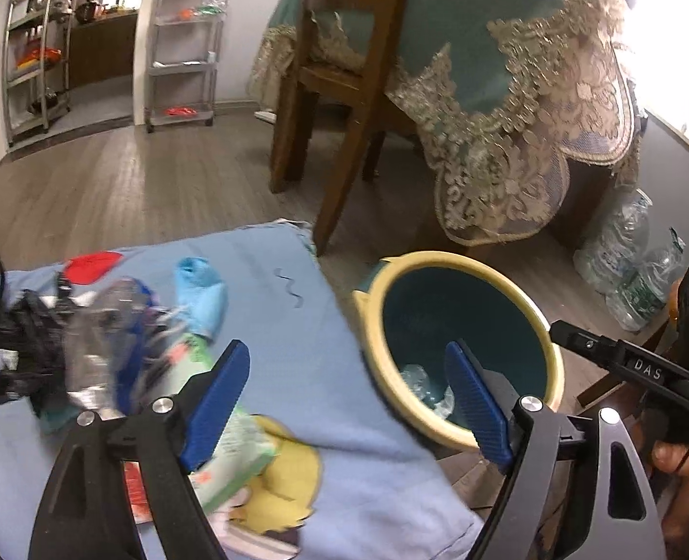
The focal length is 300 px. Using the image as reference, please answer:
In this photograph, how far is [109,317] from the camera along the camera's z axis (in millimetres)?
118

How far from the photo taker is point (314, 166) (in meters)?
1.081

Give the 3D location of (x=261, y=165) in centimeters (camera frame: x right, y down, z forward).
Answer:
(-30.7, -41.9, 101.1)

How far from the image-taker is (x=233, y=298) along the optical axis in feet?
0.970

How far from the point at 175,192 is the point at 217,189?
13.8cm

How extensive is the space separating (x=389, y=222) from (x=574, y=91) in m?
0.720

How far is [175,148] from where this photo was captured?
1000 millimetres

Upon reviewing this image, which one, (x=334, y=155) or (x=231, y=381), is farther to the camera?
(x=334, y=155)

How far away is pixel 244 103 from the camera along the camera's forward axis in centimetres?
138.6

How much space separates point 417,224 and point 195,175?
2.519 ft

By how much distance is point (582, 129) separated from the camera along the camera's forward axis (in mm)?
225

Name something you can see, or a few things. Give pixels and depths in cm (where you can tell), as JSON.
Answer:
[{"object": "light blue mask", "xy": [203, 298], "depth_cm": 25.2}, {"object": "chair", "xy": [341, 97], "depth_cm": 52.3}, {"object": "lace-edged tablecloth", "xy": [506, 111]}, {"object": "green carton", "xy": [235, 451], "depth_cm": 13.8}, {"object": "bin", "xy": [458, 436], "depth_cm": 20.8}, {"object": "blue cloth", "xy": [312, 339], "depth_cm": 28.2}]

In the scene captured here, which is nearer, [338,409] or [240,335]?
[338,409]

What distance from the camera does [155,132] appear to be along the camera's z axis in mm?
1083

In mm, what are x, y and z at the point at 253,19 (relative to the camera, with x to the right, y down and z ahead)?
(-473, -1316, 1026)

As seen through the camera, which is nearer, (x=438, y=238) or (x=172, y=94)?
(x=438, y=238)

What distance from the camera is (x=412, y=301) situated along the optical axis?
0.402 m

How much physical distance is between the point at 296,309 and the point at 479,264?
25.7 cm
